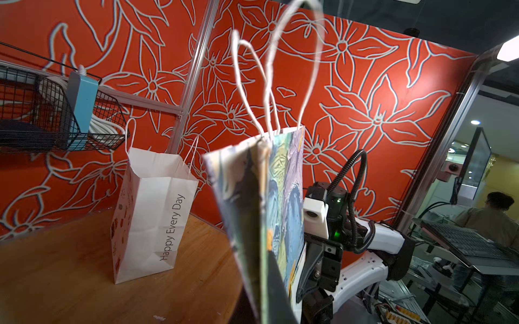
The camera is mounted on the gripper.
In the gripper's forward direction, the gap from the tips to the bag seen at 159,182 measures 12 in.
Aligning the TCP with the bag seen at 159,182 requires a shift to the left.
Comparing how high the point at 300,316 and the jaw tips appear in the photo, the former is lower.
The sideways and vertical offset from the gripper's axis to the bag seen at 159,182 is 10 in to the left and 7 in down.
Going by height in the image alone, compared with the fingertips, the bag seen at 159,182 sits higher.
